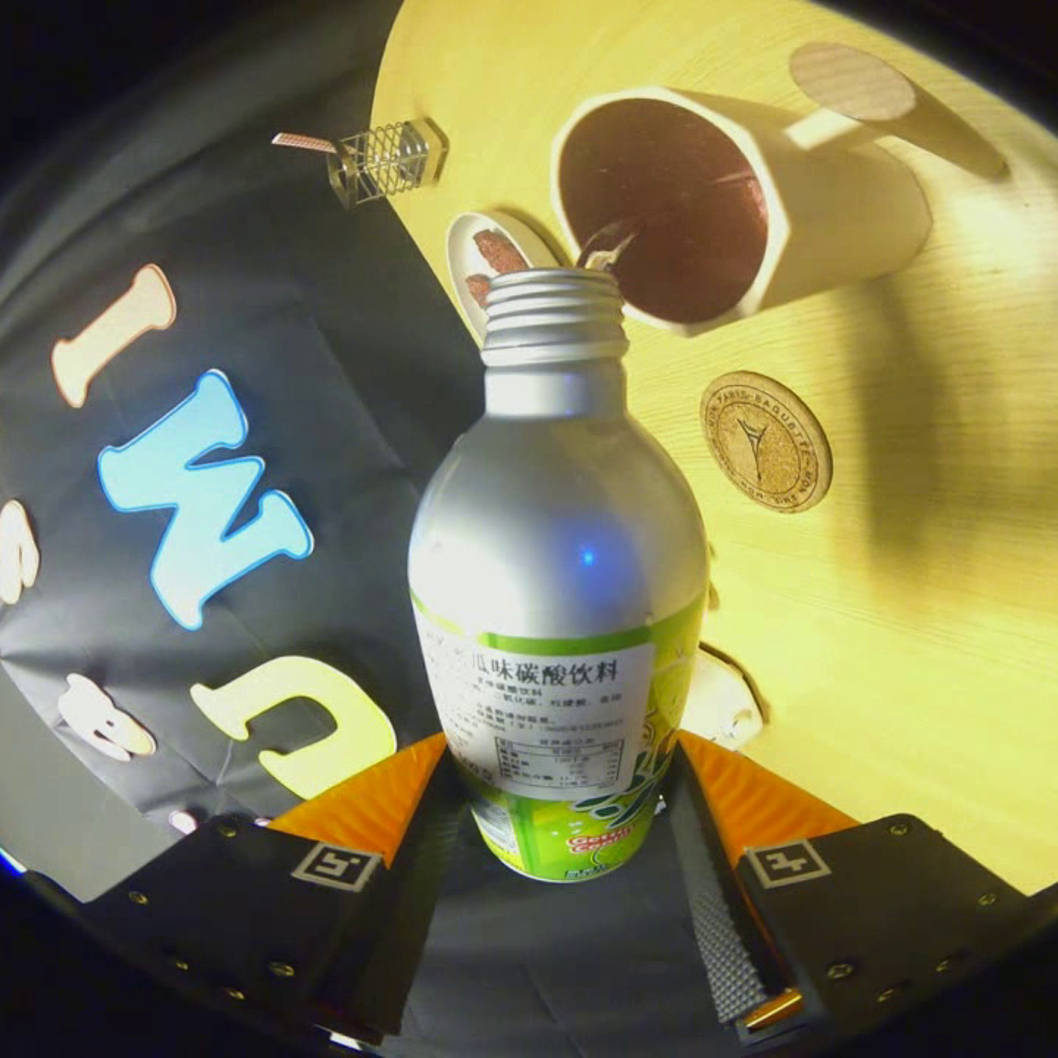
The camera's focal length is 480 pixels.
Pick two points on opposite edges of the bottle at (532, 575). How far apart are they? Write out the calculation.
Actual span ~ 5.7 cm
Edge pixels: (409, 575), (709, 575)
Span in the image = 709 - 409 = 300 px
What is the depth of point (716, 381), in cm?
27.1
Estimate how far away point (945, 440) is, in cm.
16.9
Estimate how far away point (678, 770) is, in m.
0.12
